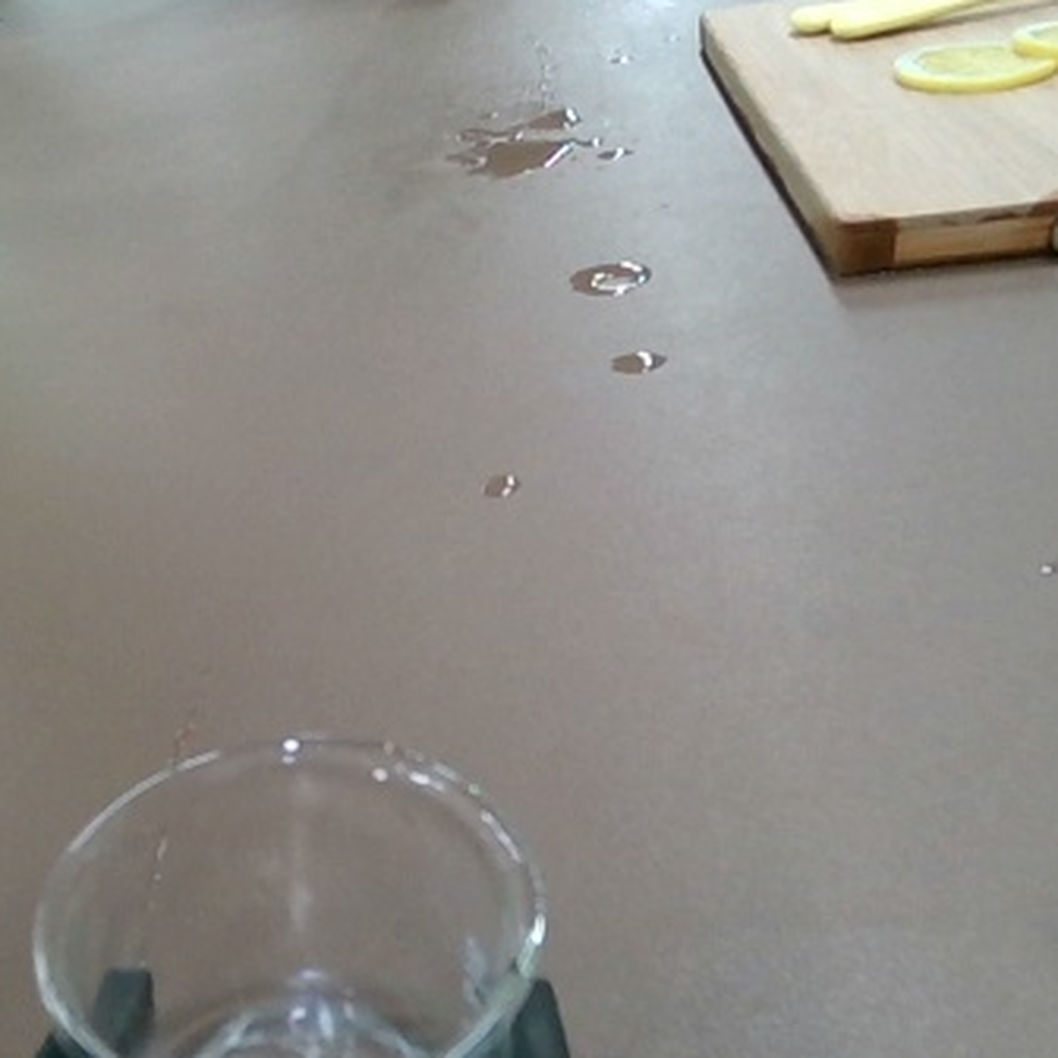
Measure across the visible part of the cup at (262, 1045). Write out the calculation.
Actual span ≈ 4.9 cm
Edge pixels: (61, 1045), (511, 1045)
Span in the image = 511 - 61 = 450 px
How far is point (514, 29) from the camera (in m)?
0.728
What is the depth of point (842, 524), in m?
0.259
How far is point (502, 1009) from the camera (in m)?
0.142
